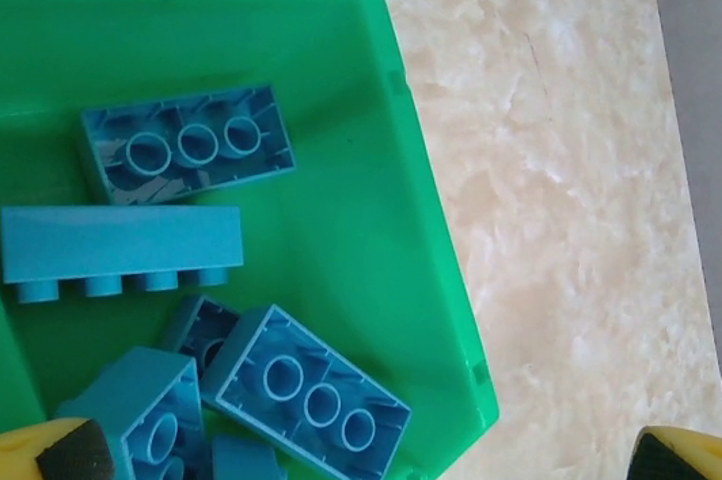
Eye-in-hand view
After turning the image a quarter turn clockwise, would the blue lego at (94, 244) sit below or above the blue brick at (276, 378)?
above
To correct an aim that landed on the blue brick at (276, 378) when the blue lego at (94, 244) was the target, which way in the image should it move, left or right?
left
